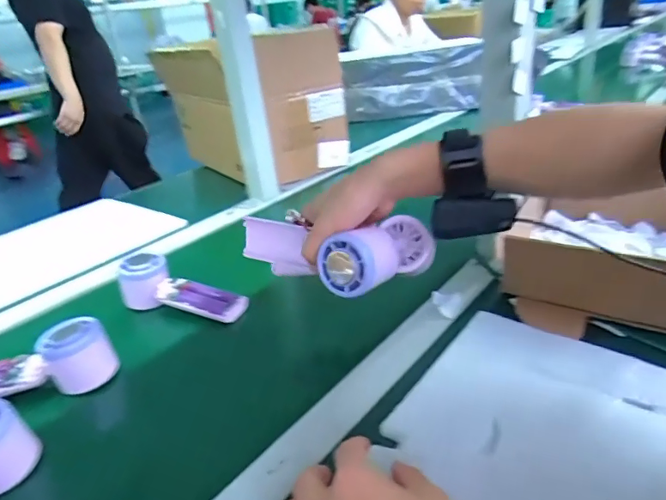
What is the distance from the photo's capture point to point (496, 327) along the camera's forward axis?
0.45 meters

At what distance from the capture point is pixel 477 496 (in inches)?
12.45

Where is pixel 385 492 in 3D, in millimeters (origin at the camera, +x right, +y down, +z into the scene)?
(28, 129, 254)

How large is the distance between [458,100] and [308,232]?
1.02m

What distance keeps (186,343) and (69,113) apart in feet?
5.25

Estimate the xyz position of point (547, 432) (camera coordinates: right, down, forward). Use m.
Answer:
(0.158, 0.134, 0.351)

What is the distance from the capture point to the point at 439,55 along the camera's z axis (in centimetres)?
127.3

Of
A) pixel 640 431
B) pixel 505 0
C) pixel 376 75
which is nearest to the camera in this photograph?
pixel 640 431

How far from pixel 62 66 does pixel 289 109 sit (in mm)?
1360

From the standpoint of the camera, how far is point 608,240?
54.5cm

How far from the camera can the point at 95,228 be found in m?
0.83

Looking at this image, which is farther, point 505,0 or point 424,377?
point 505,0

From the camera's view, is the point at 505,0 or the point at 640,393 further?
the point at 505,0

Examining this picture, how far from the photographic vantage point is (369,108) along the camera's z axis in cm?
131.9

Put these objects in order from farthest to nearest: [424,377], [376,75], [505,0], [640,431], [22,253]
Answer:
[376,75] > [22,253] > [505,0] > [424,377] > [640,431]

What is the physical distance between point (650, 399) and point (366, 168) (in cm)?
28.9

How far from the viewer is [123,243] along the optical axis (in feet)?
2.60

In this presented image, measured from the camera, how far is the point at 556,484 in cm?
31.6

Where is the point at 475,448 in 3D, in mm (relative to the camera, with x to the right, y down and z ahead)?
(104, 143, 348)

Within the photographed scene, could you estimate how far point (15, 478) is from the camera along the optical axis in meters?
0.38

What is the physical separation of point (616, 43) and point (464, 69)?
4.813ft

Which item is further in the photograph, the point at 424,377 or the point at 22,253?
the point at 22,253

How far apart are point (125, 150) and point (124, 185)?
0.17m
